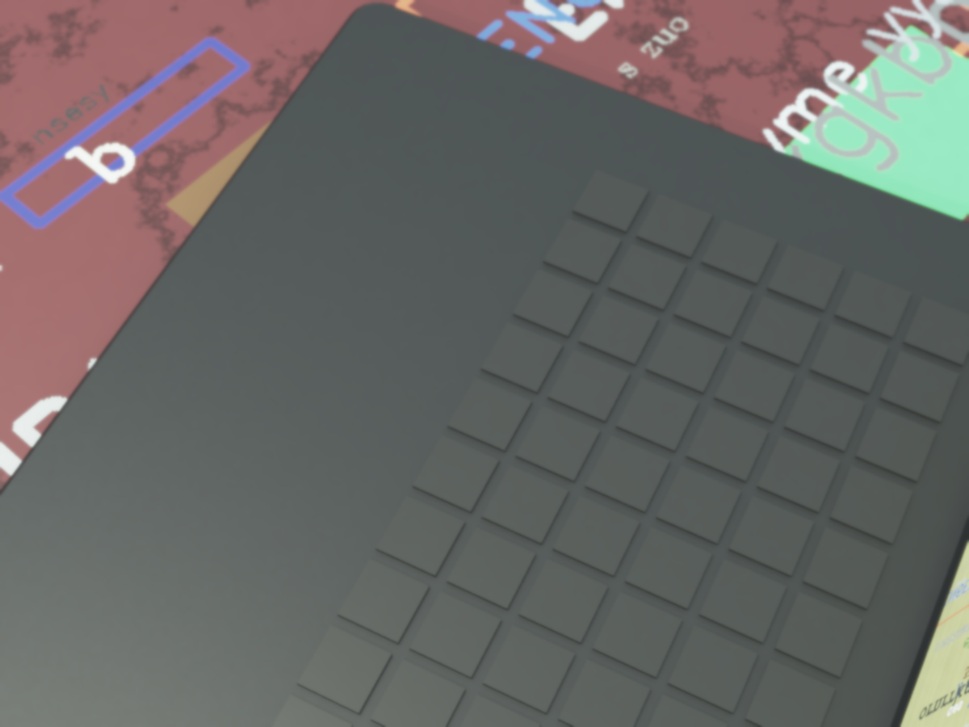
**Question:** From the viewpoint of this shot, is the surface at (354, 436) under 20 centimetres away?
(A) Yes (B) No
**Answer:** (B)

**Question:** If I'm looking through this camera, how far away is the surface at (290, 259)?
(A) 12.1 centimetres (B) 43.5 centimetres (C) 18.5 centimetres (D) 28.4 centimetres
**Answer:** (B)

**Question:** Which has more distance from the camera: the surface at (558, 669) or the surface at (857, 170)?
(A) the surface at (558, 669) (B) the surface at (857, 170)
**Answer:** (B)

